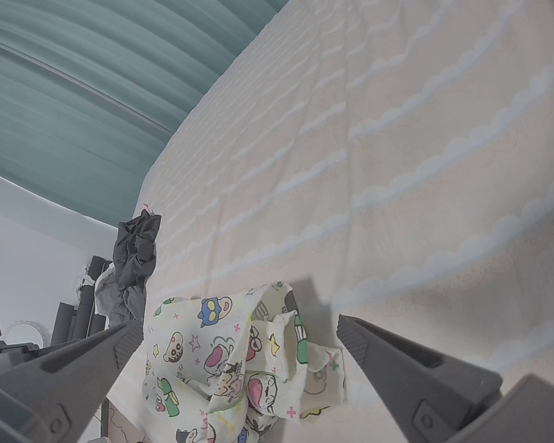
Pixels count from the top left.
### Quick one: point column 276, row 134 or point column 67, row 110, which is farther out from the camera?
Point column 67, row 110.

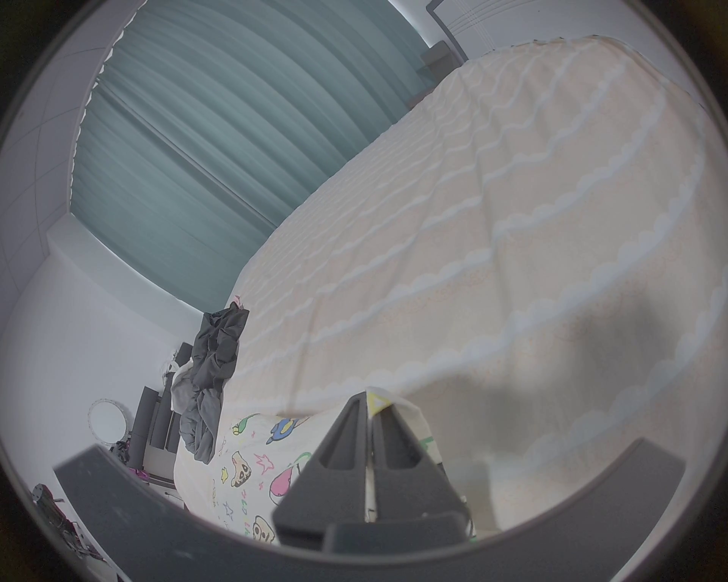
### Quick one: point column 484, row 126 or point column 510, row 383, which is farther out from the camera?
Point column 484, row 126.

